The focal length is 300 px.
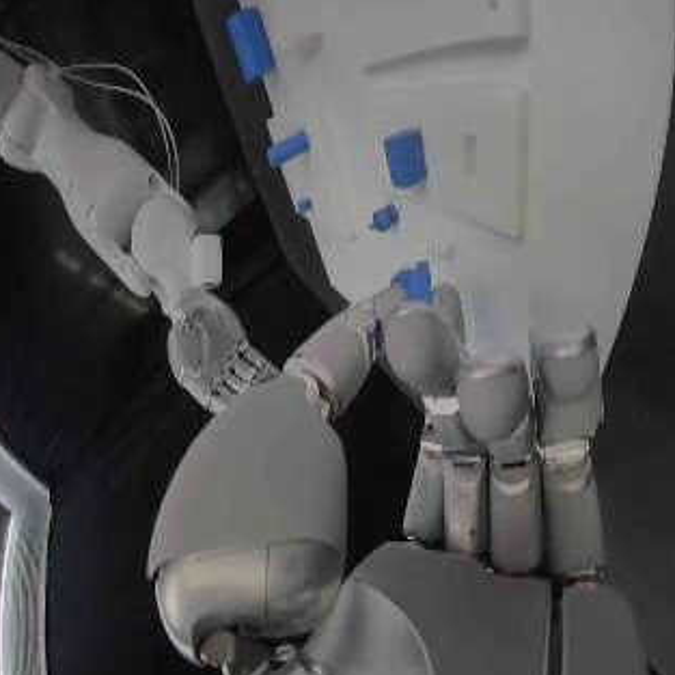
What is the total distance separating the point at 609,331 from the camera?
0.306ft

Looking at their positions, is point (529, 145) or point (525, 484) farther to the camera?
point (529, 145)

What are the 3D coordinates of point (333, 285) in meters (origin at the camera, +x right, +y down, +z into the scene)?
(-0.007, -0.065, 0.463)

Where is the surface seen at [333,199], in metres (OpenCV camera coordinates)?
(-0.007, -0.108, 0.278)

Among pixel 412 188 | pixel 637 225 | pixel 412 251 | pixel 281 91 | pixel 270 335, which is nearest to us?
pixel 637 225

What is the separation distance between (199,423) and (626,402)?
1.217m

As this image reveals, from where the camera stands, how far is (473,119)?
4.11 inches

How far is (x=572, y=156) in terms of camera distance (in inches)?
3.14

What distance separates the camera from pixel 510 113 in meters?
0.089

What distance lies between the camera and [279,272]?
1459 millimetres

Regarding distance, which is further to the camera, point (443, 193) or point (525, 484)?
point (443, 193)

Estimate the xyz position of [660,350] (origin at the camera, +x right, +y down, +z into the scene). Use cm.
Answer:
(13.4, 0.0, 7.3)

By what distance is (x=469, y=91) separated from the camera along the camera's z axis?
4.01 inches

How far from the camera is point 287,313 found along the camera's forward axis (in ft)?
4.100

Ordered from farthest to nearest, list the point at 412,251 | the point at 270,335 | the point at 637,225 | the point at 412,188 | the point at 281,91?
the point at 270,335 > the point at 281,91 > the point at 412,251 > the point at 412,188 > the point at 637,225

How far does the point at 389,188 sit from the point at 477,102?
0.101 m

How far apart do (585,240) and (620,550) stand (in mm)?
210

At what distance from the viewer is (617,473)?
0.116 meters

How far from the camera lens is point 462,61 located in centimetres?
10.0

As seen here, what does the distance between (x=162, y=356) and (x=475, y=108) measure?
167.6 centimetres

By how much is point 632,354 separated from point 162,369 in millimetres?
1702

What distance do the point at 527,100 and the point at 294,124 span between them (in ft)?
0.771

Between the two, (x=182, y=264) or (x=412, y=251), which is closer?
(x=412, y=251)
